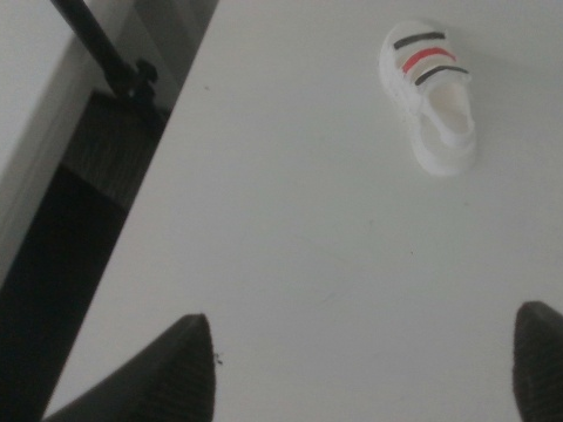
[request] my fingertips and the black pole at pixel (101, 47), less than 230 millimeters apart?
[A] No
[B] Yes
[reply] A
